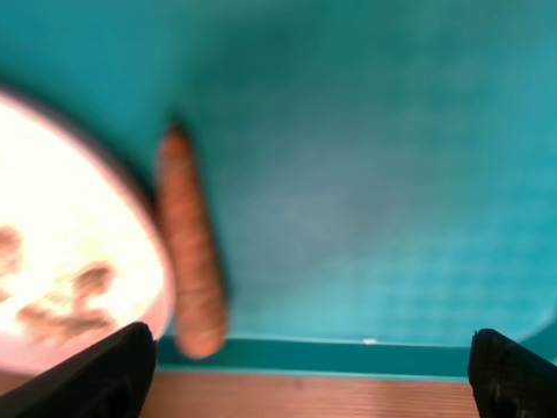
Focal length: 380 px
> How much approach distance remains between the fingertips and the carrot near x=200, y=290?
7.8 cm.
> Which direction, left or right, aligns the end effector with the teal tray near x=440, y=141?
Right, that's it.
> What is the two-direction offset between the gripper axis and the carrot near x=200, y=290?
It's 5.5 cm left and 4.5 cm down in the gripper's frame.
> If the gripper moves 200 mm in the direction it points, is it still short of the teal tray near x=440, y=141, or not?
No.
